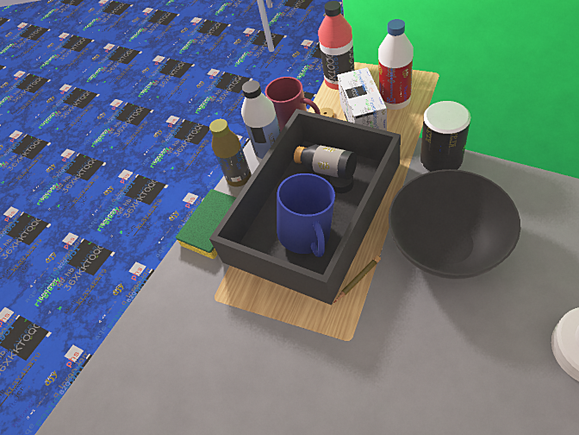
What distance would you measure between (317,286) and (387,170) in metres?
0.237

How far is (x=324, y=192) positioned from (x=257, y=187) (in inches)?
4.88

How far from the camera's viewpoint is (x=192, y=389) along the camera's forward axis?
27.50 inches

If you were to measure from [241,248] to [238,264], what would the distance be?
6.1cm

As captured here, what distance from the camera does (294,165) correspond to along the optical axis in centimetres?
90.4

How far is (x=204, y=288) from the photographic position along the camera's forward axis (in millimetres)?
789

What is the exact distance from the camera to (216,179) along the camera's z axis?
1.963 meters

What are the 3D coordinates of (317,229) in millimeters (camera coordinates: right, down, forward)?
(41, 17, 701)

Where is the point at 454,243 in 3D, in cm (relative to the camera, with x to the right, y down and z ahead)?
(26.1, 4.2, 75.4)

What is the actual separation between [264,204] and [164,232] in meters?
1.080

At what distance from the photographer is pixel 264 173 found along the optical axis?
2.725 ft

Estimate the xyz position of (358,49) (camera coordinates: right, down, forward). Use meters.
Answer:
(0.182, -0.440, 1.260)

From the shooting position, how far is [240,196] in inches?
31.05

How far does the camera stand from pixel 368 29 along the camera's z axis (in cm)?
119.6

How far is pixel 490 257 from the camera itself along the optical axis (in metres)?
0.709

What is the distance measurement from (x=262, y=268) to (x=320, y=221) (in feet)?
0.387

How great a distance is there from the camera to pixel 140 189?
200.0 cm
